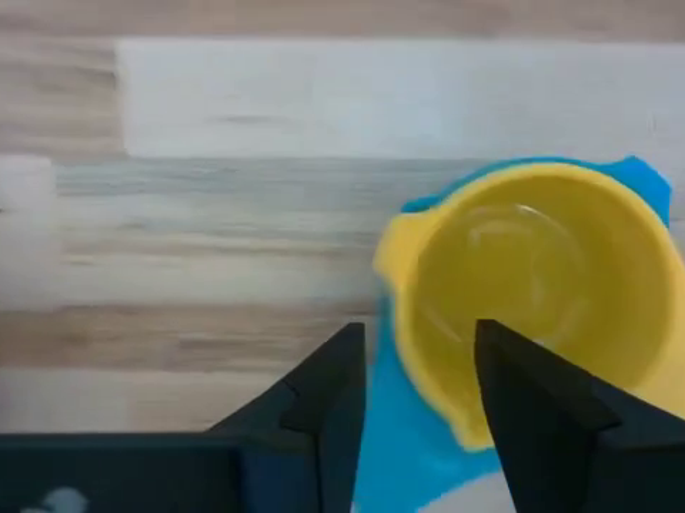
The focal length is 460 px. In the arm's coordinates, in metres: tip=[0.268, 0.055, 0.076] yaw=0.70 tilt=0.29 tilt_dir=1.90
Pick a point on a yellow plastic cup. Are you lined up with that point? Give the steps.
Yellow plastic cup: at (541, 254)
Spot straight below the gripper: (382, 294)
Error right in the image ≈ 0.058 m
Error up in the image ≈ 0.016 m
Image right, in the arm's axes = (cos(yaw), sin(yaw)) = (cos(0.70), sin(0.70)) = (0.765, 0.644)
Image up, in the arm's axes = (-sin(yaw), cos(yaw)) = (-0.644, 0.765)
Move = error right × image right + error up × image up = 0.058 × (0.765, 0.644) + 0.016 × (-0.644, 0.765) = (0.034, 0.050) m
Goal = tip + move = (0.268, 0.055) + (0.034, 0.050) = (0.302, 0.105) m
Distance to move = √(0.034² + 0.050²) = 0.060 m
Lined up (within 0.02 m)? 0.060 ≥ 0.02, so no
